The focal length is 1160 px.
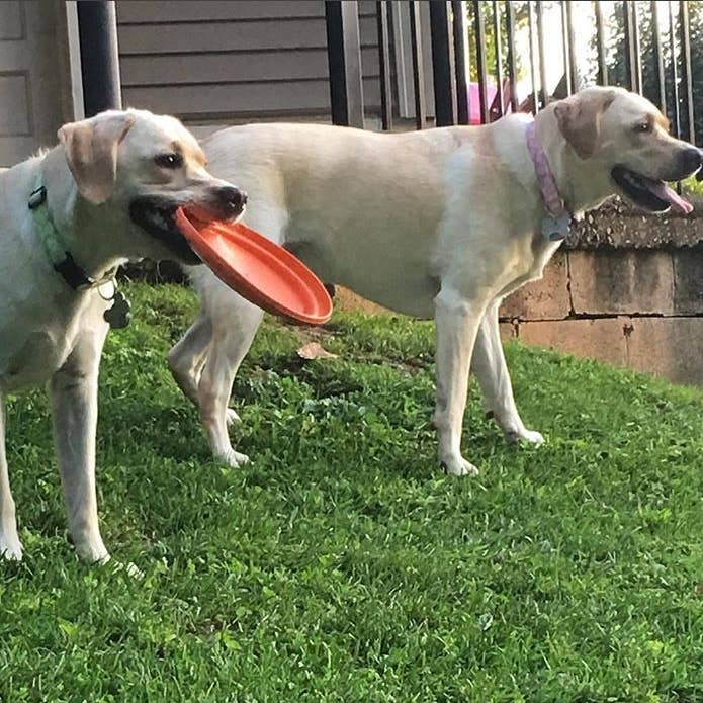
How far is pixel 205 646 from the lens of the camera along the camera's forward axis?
9.76 ft

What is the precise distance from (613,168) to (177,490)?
2.33m

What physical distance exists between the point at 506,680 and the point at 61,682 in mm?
1086

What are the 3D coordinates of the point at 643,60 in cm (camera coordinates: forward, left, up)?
(889, -223, 222)

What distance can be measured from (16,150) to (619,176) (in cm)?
502

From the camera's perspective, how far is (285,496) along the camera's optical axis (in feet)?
13.9

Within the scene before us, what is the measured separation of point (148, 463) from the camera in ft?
14.4

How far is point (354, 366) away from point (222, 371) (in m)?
1.39

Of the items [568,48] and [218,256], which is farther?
[568,48]

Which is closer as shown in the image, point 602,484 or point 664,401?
point 602,484

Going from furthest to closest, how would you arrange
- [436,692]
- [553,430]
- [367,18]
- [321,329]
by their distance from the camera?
[367,18] > [321,329] > [553,430] > [436,692]

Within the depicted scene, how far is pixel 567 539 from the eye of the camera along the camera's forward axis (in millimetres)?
3996

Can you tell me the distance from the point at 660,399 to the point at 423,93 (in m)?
2.80

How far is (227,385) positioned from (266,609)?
5.48 ft

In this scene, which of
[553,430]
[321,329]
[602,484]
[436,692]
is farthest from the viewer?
[321,329]

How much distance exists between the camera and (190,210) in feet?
10.4

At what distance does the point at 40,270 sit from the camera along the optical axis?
322 centimetres

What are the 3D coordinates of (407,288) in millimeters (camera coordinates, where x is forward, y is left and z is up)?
(5301, -253, 286)

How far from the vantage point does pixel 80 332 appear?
11.2 feet

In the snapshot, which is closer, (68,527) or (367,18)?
(68,527)

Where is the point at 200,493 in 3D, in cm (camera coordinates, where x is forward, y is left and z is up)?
(407, 53, -50)

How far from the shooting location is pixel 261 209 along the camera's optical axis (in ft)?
16.1

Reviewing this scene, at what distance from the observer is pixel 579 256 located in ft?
25.1
